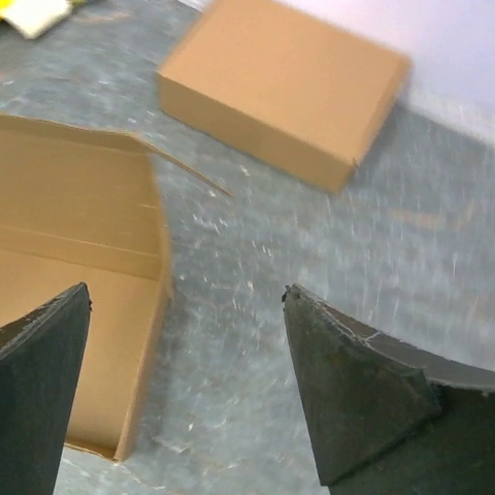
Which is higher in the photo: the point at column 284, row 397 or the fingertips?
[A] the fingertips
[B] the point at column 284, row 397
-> A
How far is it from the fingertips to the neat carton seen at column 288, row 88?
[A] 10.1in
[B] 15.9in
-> B
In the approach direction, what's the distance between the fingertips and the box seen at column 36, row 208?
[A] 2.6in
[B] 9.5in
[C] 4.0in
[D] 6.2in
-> D
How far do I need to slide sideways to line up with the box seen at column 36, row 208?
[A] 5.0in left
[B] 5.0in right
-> A
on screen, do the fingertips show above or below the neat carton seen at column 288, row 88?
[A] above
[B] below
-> B
